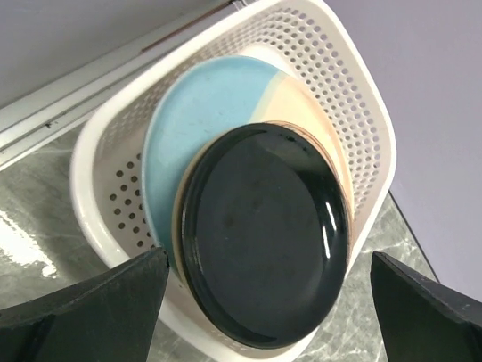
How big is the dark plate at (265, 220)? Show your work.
Physical size ≈ 14.5 cm
Opposite edges: (264, 124), (264, 348)
Apparent size = 348 - 124 = 224 px
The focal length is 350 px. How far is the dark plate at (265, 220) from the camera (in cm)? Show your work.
Depth = focal length × physical size / apparent size = 350 × 14.5 / 224 = 22.7 cm
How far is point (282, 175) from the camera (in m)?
0.243
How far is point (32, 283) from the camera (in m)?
0.247
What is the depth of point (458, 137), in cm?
47.0
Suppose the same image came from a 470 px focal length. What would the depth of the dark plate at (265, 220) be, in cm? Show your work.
Depth = focal length × physical size / apparent size = 470 × 14.5 / 224 = 30.4 cm
